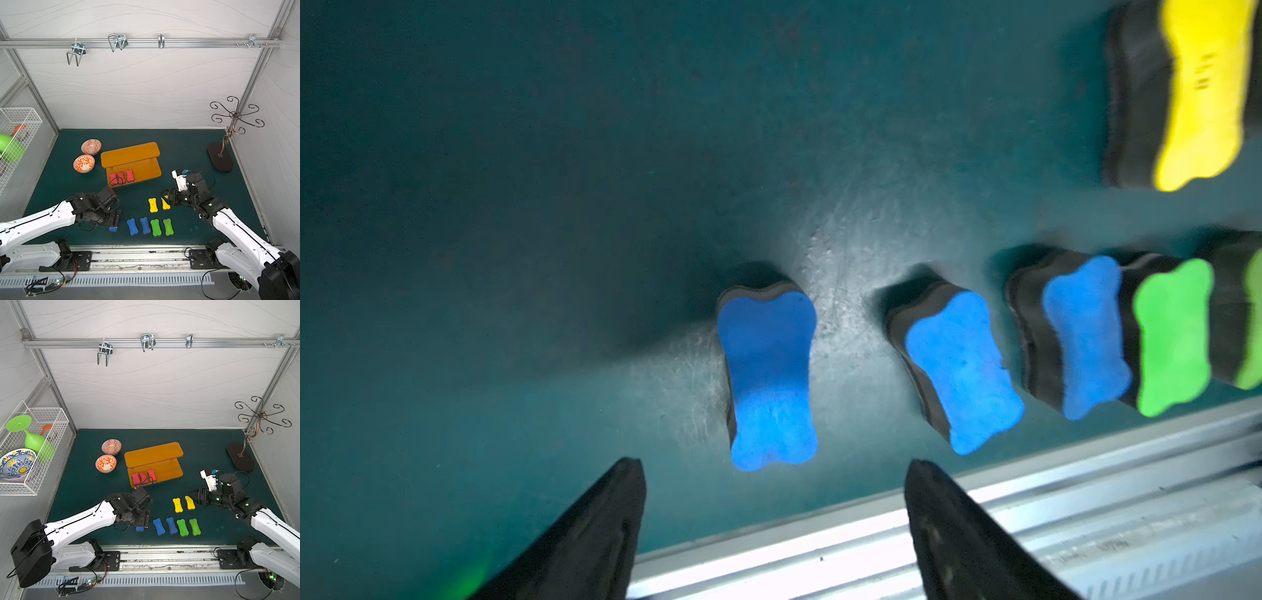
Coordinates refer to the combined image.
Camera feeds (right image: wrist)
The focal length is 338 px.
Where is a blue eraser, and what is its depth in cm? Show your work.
Location: (769, 375)
Edges: (763, 289), (782, 462)
Apparent size = √((782 - 763)² + (462 - 289)²) = 174 px
Physical size ≈ 6.9 cm
Distance = focal length × physical size / apparent size = 338 × 6.9 / 174 = 13.4 cm
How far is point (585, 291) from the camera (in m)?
0.130
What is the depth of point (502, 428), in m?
0.140
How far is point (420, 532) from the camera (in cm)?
14.7
